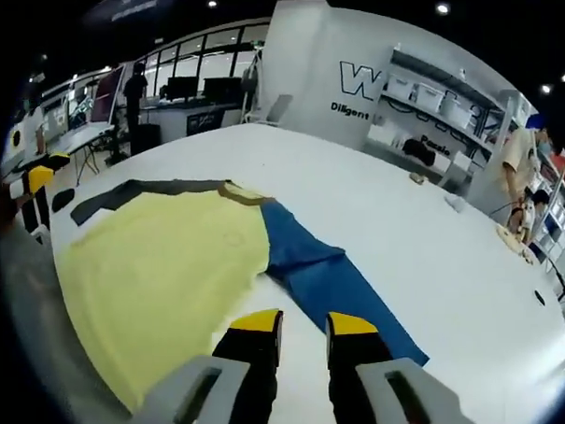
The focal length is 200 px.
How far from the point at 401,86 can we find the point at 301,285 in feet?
7.027

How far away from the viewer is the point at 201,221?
1.050 feet

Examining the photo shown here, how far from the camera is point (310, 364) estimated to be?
0.530ft

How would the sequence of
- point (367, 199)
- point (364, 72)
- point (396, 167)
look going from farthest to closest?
point (364, 72)
point (396, 167)
point (367, 199)

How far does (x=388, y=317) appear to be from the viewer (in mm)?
215

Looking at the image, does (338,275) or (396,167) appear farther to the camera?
(396,167)

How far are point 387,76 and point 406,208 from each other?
1.795m

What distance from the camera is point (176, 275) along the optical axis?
0.230 meters

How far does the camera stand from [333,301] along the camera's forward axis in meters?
0.234

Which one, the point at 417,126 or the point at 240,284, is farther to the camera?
the point at 417,126

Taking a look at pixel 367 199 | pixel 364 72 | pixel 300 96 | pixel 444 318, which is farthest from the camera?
pixel 300 96

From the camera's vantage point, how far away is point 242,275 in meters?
0.242

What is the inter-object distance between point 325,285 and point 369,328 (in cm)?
18.2

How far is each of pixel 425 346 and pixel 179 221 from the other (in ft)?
1.436

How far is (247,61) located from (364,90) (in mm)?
2221

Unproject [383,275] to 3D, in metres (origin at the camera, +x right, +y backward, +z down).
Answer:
(0.164, -0.280, 0.104)

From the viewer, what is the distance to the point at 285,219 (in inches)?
14.21

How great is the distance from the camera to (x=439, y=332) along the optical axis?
0.605ft

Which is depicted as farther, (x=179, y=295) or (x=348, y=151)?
(x=348, y=151)

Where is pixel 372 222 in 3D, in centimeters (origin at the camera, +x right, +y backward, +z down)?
(19.9, -40.7, 2.3)

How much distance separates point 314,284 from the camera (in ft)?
0.821

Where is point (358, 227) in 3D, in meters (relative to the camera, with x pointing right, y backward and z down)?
(0.155, -0.383, 0.031)

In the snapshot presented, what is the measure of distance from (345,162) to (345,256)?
525mm
